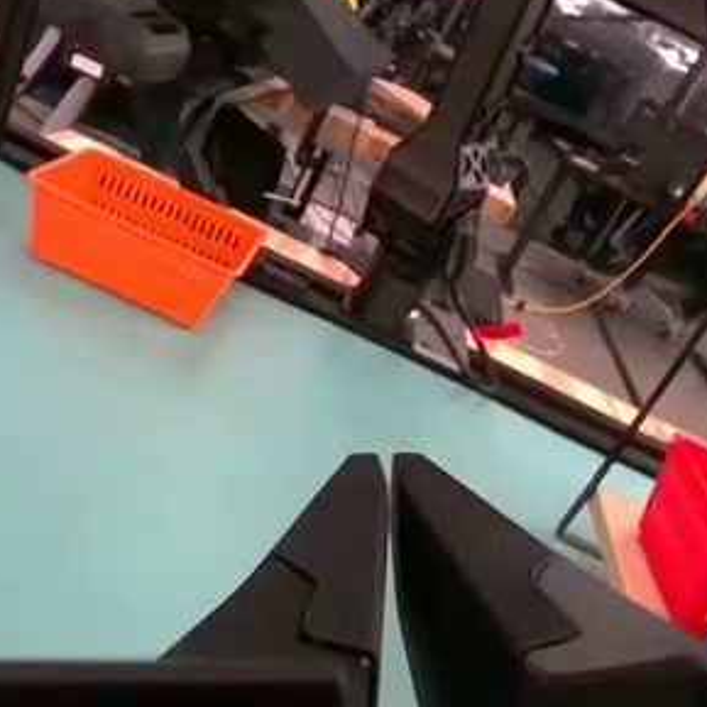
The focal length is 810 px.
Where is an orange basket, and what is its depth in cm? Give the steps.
Position in the image: (133, 233)
Edges: (30, 184), (234, 278)
Apparent span = √((234 − 30)² + (278 − 184)²) = 225 px
Physical span ≈ 13.7 cm
Distance = focal length × physical span ÷ apparent span = 810 × 13.7 ÷ 225 = 49.3 cm
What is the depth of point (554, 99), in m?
3.35
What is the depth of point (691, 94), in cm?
318.4
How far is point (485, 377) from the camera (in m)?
0.65
